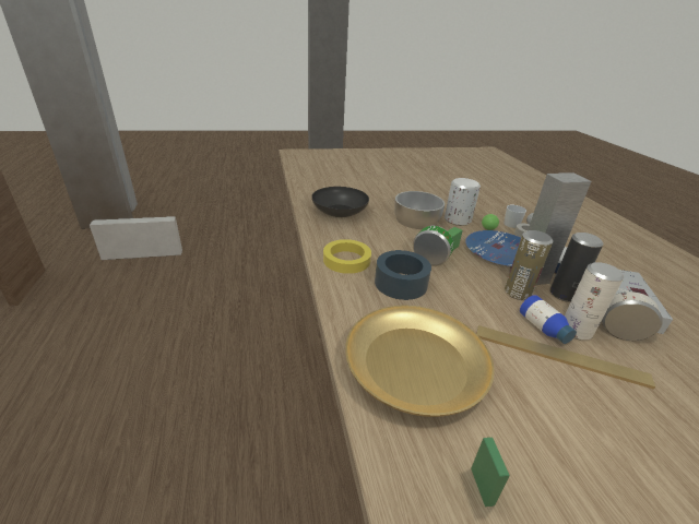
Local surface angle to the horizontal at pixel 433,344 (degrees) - 0°
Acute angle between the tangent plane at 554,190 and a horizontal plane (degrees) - 89°
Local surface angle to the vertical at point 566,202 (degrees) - 0°
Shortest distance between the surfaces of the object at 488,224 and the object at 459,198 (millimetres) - 27 mm
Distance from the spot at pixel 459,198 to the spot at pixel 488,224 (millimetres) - 103 mm
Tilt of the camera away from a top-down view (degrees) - 58°
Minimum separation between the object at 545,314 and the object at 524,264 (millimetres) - 32 mm
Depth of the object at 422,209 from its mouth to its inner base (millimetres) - 50 mm
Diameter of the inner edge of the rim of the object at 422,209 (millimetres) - 123 mm
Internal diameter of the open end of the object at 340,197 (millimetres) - 154 mm
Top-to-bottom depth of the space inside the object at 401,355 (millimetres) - 24 mm
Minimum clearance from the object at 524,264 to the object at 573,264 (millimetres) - 42 mm
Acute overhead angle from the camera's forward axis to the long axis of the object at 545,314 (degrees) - 25°
